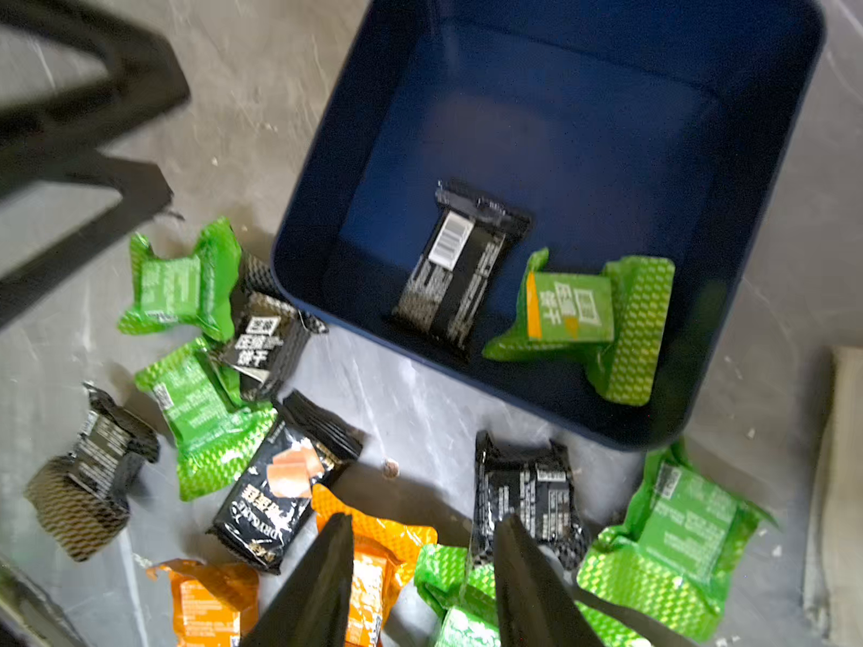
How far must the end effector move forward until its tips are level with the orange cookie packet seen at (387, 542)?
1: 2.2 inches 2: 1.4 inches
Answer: 1
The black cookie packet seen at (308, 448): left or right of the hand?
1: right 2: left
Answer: 2
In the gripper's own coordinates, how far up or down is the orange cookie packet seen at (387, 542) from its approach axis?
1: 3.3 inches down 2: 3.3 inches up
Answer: 1
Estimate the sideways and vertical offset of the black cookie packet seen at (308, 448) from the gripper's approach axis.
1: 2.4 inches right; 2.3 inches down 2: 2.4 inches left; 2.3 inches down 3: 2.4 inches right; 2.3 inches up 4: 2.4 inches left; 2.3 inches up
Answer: 2
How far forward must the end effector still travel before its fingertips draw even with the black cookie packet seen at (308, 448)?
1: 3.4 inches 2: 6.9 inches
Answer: 1
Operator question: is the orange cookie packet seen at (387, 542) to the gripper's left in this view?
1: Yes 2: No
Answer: 1
